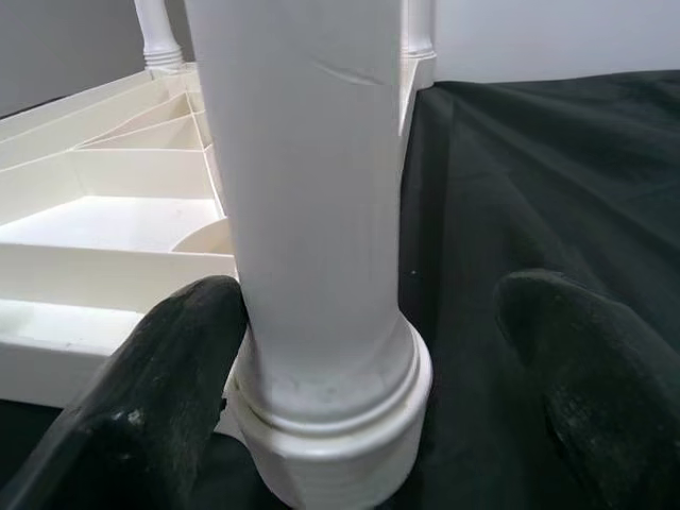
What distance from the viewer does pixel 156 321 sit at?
0.236ft

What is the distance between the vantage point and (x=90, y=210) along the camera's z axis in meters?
0.230

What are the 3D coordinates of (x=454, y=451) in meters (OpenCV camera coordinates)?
(0.032, 0.057, 0.121)

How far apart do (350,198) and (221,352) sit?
1.45 inches

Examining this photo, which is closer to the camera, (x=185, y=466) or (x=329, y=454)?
(x=185, y=466)

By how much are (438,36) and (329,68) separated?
0.506m

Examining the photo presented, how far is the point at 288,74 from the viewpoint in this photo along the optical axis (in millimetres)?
65

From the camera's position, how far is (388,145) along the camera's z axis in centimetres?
7.6

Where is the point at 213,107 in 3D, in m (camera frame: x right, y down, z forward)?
(-0.021, -0.024, 0.073)

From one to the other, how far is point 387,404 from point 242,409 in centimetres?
3.3

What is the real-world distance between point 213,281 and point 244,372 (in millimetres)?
23

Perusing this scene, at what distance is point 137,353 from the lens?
64 millimetres

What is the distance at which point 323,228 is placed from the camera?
2.93 inches

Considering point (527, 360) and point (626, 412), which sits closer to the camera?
point (626, 412)

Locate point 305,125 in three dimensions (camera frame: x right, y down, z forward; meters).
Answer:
(-0.005, -0.020, 0.068)

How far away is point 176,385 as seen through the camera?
6.2cm

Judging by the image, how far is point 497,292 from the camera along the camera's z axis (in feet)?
0.323

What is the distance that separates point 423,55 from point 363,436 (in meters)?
0.519

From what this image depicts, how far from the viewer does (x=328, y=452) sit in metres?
0.088
